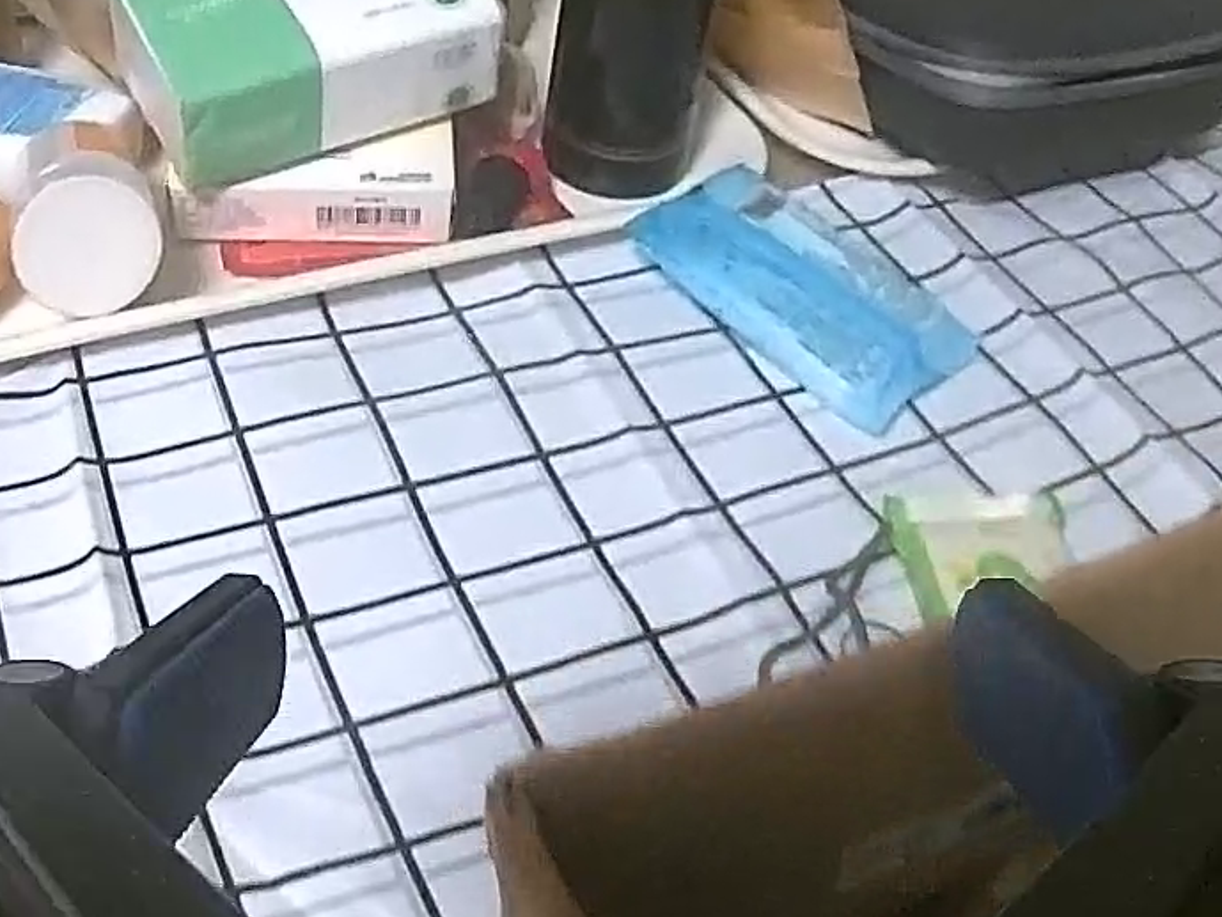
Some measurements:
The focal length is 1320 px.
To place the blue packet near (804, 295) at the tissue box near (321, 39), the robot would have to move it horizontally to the left in the image.
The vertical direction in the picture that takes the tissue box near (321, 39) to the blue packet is down.
